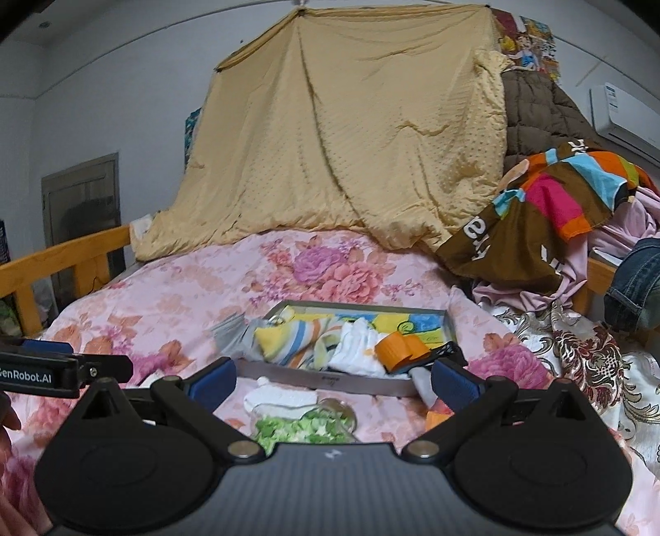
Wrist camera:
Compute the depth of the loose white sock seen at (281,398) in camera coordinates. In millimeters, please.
381 mm
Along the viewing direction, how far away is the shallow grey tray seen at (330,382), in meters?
0.408 m
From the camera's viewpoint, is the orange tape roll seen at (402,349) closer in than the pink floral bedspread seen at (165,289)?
yep
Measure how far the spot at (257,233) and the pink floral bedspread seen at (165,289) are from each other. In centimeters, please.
35.5 cm
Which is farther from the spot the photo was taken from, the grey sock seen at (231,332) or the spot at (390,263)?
the spot at (390,263)
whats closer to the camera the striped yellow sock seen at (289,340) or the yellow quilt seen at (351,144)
the striped yellow sock
